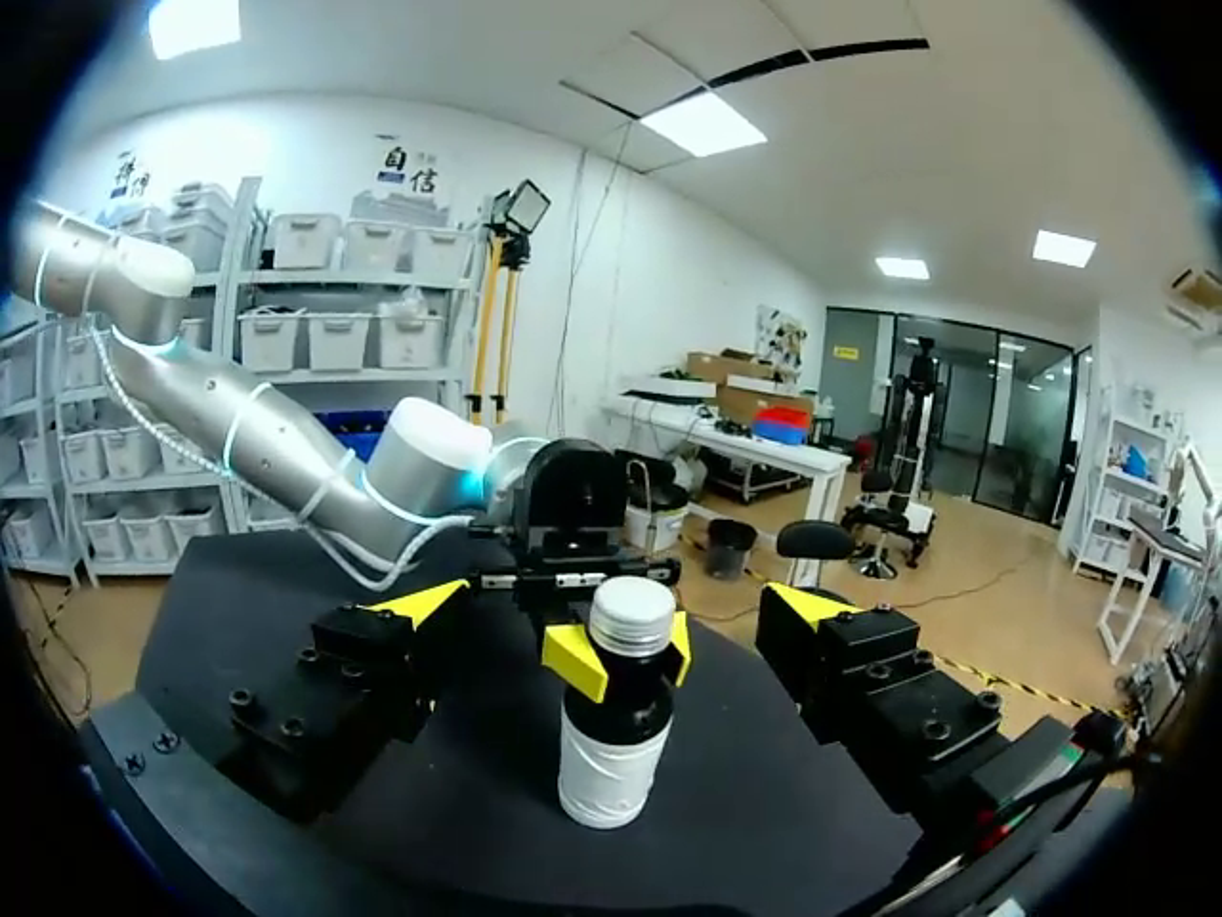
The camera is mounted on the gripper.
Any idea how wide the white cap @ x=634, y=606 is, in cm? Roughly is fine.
4 cm.
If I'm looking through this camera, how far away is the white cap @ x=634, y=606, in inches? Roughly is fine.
7 in.
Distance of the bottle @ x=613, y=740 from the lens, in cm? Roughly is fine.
17 cm.
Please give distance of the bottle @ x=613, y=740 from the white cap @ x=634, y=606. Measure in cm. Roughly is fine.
8 cm.
